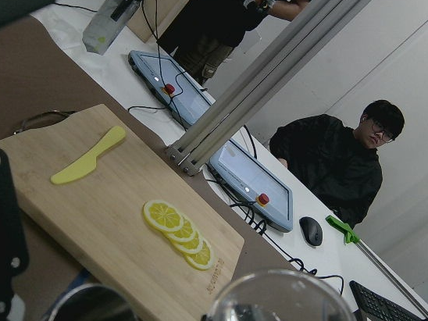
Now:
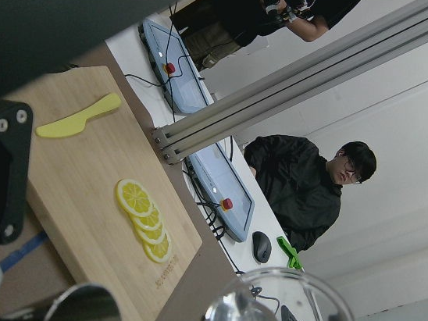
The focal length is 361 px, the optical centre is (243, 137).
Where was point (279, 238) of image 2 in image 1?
[327, 218]
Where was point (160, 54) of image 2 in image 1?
[156, 78]
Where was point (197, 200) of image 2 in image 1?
[231, 202]
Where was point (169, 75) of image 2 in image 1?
[171, 95]
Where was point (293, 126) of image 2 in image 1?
[310, 107]
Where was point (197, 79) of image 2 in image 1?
[200, 91]
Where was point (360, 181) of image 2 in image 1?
[393, 138]
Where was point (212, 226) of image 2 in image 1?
[254, 223]
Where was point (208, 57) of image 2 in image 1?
[205, 67]
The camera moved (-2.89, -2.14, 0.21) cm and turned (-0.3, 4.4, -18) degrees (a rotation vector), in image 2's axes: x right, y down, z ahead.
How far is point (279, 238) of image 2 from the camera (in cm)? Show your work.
Same point in image 1: (327, 218)
Lens distortion: small
Without the rotation = (327, 218) rotated by (0.3, -4.4, 18) degrees = (270, 233)
Shift in x = 270 - 279 = -9 px, too small to triangulate
Depth ≈ 133.3 cm
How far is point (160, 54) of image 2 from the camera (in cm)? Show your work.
Same point in image 1: (156, 78)
Lens distortion: small
Without the rotation = (156, 78) rotated by (0.3, -4.4, 18) degrees = (150, 46)
Shift in x = 150 - 160 = -10 px
Pixels from centre = 150 - 243 = -93 px
Depth = (focal length · move right - pixels from centre · move ahead) / shift = (361 · (-2.89) - (-93) · 0.21) / (-10) = (-1043.29 - (-19.53)) / (-10) = -1023.76 / (-10) = 102.4 cm
